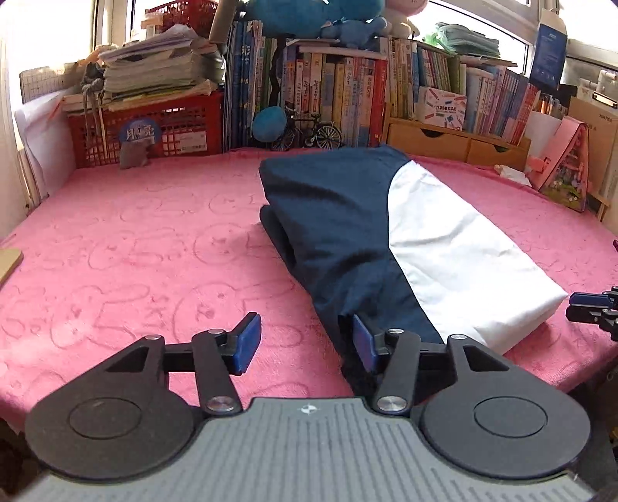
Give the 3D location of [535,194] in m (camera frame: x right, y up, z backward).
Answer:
(0.579, 0.142, -0.558)

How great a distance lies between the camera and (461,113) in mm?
590

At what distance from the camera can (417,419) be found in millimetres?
56

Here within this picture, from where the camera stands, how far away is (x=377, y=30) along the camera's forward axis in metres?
0.50

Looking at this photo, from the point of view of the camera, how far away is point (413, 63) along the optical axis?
574 millimetres

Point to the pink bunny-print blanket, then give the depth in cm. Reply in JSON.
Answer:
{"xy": [146, 247], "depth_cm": 28.3}

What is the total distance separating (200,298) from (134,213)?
0.21m

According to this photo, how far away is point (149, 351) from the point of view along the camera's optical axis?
78 mm

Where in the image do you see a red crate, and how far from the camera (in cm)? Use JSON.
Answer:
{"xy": [182, 122], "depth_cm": 51.0}

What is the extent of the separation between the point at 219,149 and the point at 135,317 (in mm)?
442

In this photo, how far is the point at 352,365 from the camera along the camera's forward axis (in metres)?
0.17

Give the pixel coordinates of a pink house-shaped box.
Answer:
[568,165]

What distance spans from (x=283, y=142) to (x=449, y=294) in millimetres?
488

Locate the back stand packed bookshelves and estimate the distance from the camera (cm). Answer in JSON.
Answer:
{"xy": [347, 85], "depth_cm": 57.5}

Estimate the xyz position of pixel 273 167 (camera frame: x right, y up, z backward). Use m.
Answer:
(-0.037, 0.088, -0.298)

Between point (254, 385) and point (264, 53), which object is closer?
point (254, 385)

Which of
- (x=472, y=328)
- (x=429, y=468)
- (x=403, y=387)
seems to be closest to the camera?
(x=429, y=468)

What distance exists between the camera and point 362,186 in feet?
0.91

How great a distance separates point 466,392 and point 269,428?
1.94 inches

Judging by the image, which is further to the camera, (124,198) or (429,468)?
(124,198)

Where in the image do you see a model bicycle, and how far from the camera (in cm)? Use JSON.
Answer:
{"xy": [309, 133], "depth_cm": 60.0}

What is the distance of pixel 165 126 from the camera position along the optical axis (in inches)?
19.94
